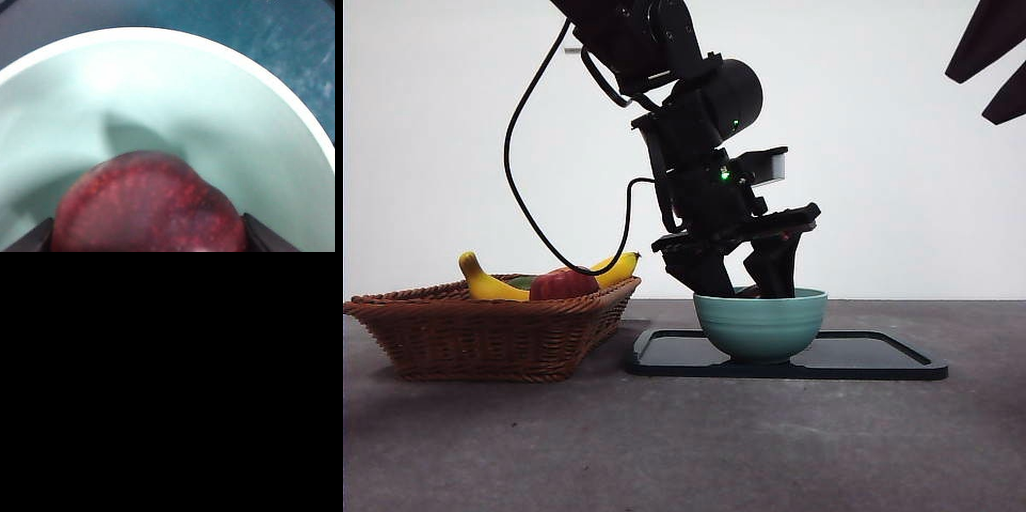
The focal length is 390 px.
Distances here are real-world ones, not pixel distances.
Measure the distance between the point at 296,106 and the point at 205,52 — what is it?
0.03 meters

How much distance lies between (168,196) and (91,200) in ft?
0.07

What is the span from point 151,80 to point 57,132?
0.04 meters

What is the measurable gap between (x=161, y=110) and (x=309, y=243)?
69 millimetres

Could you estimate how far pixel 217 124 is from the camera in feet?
0.47

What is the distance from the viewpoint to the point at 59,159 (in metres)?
0.15

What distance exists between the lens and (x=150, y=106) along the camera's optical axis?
0.15 metres

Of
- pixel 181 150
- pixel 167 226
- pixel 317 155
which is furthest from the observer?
pixel 181 150

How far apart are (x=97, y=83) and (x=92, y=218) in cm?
5.6

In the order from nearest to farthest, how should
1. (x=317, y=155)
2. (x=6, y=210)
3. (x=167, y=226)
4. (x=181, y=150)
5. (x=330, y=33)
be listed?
1. (x=167, y=226)
2. (x=317, y=155)
3. (x=6, y=210)
4. (x=181, y=150)
5. (x=330, y=33)

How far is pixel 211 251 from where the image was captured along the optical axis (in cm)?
9.2

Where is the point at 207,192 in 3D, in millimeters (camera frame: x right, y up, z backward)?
(11, -18, -103)

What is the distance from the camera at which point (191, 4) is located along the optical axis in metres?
0.18

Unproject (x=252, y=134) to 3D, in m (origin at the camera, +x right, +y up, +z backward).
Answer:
(0.029, -0.003, -0.133)

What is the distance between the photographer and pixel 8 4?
0.17m

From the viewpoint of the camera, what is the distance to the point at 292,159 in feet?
0.41

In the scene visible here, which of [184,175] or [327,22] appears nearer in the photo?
[184,175]

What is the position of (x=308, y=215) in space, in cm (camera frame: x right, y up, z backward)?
(4.4, -2.8, -12.2)

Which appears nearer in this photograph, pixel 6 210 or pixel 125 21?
pixel 6 210

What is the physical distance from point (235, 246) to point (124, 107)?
0.07 metres

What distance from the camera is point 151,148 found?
0.16 meters

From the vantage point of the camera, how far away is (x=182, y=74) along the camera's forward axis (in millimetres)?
132

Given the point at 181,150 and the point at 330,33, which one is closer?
the point at 181,150
